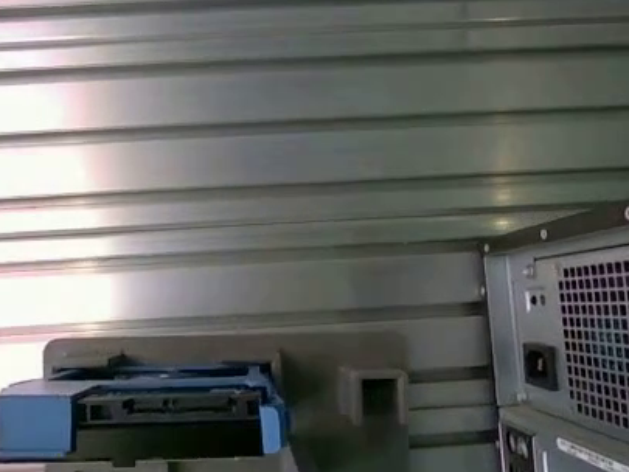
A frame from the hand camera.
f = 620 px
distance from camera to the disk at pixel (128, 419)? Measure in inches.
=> 8.2 in
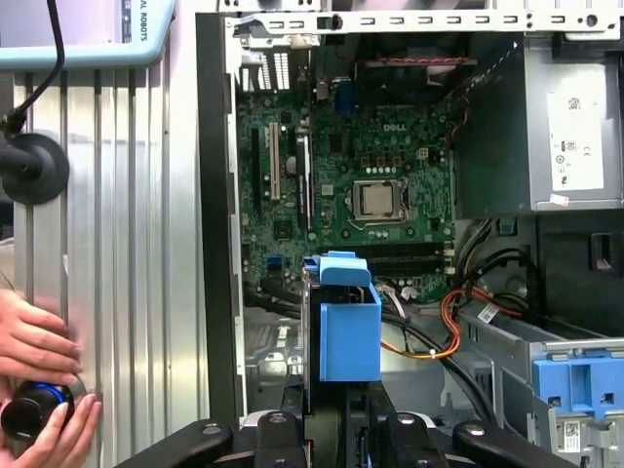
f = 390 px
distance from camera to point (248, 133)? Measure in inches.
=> 17.2 in
